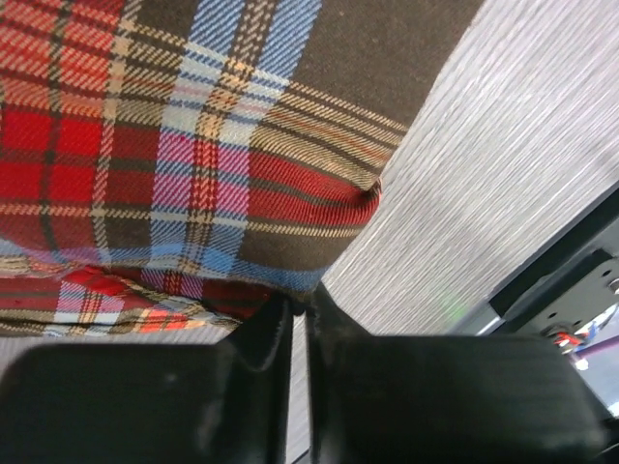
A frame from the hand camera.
Between the point at x=126, y=232 and the plaid shirt at x=193, y=164, the distance is 1.1 inches.
In camera coordinates, the plaid shirt at x=193, y=164 has a depth of 3.8 inches.
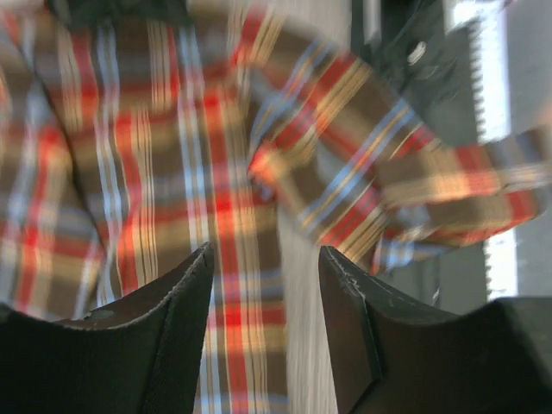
Between the point at x=348, y=191 and the plaid flannel at x=216, y=172, the distance is 5.4 inches.
In camera coordinates, the plaid flannel at x=216, y=172 has a depth of 14.0 inches.
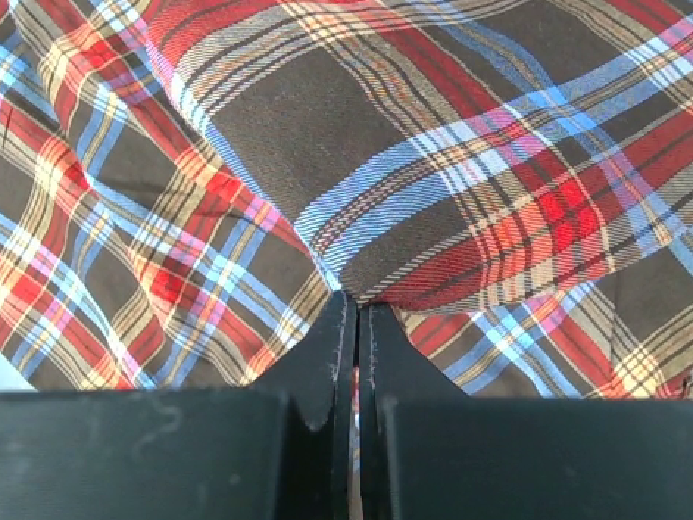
Between the cloth at x=384, y=133 and the point at x=197, y=323, the distance is 11.6 inches.
In camera coordinates, the point at x=233, y=155 has a depth of 6.2 inches.
